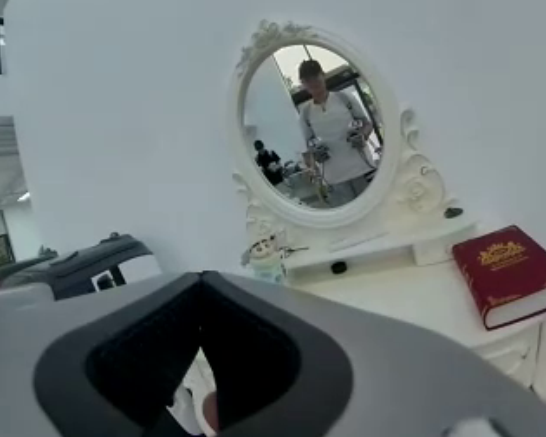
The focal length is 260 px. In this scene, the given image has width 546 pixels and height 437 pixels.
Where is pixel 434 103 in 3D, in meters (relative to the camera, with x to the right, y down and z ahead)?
(0.478, -0.298, 0.683)

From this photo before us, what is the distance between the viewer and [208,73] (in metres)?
0.830

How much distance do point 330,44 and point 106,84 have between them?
1.034 metres

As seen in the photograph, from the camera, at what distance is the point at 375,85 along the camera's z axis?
0.714 metres

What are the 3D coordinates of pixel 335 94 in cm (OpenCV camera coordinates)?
(21.3, -38.0, 78.6)

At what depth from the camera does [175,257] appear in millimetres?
1110

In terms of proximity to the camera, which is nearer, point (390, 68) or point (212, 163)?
point (390, 68)

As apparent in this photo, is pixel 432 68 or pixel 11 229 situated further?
pixel 11 229

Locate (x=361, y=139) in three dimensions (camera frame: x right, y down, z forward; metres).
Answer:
(0.285, -0.235, 0.812)

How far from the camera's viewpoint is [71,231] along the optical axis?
1356 millimetres

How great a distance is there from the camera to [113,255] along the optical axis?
2.757 ft

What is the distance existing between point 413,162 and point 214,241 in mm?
739

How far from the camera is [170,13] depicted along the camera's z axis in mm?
784

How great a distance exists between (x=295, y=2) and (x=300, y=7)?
2.7 cm

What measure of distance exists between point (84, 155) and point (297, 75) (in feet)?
3.874

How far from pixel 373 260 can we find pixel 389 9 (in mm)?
746

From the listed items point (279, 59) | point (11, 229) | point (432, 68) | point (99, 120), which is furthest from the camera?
point (11, 229)

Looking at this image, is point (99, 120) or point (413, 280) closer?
point (413, 280)

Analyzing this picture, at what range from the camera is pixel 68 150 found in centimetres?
119.1

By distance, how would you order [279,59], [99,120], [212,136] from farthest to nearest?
1. [99,120]
2. [212,136]
3. [279,59]

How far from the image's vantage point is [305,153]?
88.0cm

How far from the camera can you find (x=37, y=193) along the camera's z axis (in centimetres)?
144.3

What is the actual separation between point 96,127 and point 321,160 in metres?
1.101
